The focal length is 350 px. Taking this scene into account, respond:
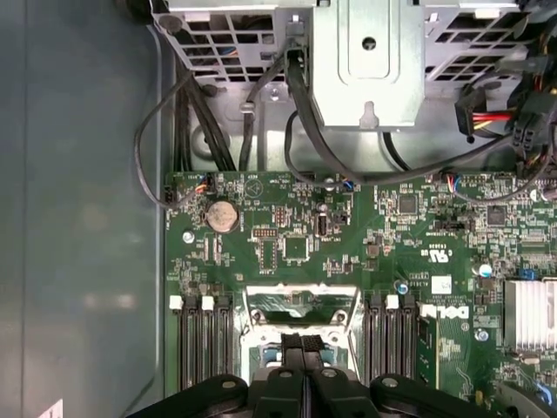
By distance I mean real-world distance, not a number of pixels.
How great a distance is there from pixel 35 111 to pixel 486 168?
260 millimetres

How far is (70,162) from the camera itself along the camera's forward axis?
13.8cm

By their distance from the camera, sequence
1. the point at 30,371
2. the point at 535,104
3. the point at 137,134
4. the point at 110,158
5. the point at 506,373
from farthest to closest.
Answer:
the point at 506,373 > the point at 137,134 > the point at 110,158 > the point at 535,104 > the point at 30,371

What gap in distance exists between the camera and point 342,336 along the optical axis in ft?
0.72

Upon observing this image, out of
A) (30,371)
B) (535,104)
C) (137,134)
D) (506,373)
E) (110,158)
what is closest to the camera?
(30,371)

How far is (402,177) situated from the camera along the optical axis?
0.22 meters

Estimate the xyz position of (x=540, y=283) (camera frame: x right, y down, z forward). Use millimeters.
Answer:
(167, 45, 216)

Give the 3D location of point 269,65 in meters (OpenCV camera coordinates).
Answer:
(-0.006, -0.091, 0.211)

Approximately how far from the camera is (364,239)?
0.23m

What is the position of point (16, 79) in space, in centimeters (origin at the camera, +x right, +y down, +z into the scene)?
(-8.6, -4.4, 11.1)

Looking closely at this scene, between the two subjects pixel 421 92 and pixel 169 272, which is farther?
pixel 169 272

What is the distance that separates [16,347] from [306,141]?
19.5 cm

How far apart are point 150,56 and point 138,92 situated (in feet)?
0.10

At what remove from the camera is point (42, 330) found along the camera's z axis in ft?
0.40

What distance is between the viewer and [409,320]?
22.1cm

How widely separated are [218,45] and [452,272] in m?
0.20

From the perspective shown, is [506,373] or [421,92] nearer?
[421,92]

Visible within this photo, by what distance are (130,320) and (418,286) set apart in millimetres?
179

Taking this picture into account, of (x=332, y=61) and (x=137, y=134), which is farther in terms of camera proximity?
(x=137, y=134)

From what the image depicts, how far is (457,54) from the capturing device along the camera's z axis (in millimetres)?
195

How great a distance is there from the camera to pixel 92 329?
153 millimetres

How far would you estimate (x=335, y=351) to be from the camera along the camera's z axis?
0.22 metres

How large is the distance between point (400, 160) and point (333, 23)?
11.0 cm
